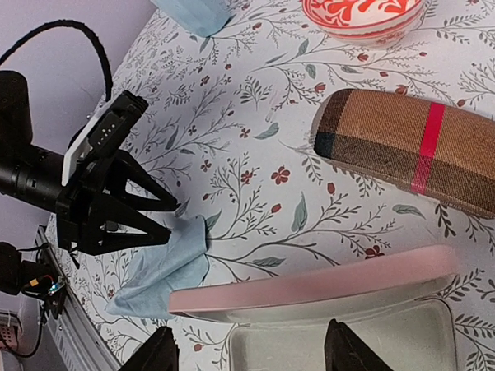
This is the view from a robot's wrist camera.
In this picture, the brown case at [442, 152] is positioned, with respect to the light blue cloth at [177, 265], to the right.
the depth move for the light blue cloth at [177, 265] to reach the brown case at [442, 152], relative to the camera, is closer
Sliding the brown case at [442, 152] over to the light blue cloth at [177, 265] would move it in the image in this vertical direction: down.
